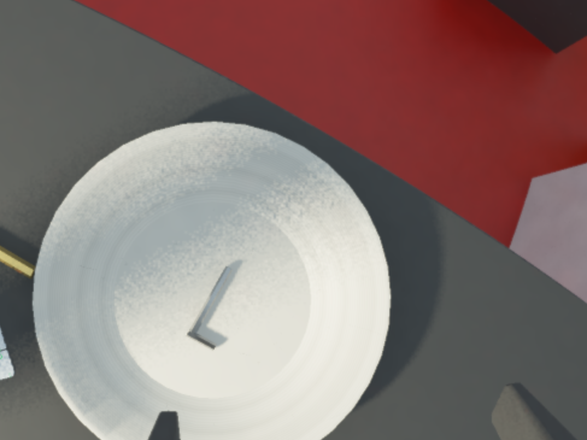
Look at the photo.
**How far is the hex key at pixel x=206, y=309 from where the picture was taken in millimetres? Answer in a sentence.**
The hex key at pixel x=206, y=309 sits about 280 mm away.

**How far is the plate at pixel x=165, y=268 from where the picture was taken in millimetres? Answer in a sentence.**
The plate at pixel x=165, y=268 sits about 280 mm away.

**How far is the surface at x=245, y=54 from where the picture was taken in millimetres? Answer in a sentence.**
The surface at x=245, y=54 sits about 1214 mm away.

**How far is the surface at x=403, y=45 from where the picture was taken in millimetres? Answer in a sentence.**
The surface at x=403, y=45 sits about 1331 mm away.

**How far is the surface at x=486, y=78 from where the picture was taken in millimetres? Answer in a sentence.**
The surface at x=486, y=78 sits about 1394 mm away.

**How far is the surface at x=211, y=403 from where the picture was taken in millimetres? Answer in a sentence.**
The surface at x=211, y=403 sits about 278 mm away.

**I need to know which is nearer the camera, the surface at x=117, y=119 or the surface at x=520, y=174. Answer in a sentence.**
The surface at x=117, y=119 is closest.

